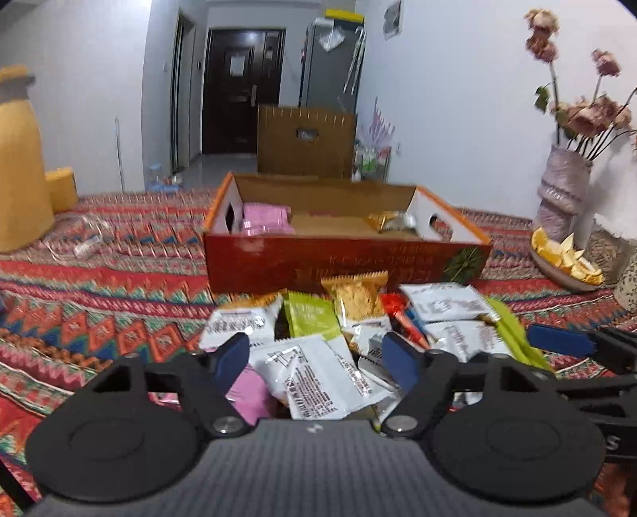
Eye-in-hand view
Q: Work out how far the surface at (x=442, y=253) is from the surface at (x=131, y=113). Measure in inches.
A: Approximately 108.3 inches
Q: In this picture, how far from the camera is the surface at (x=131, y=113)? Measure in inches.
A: Approximately 77.7 inches
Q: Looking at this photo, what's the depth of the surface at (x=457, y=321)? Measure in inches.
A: Approximately 8.3 inches
